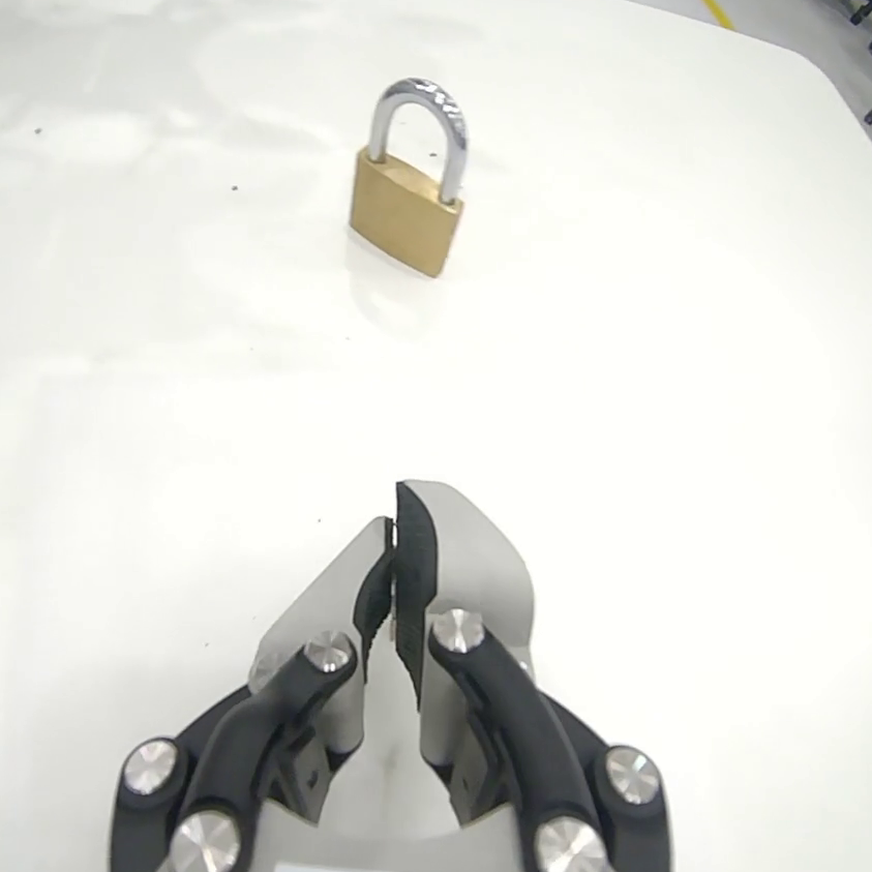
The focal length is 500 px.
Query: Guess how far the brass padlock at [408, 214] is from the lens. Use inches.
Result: 7.5
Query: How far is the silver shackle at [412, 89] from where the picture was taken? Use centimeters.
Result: 15.5
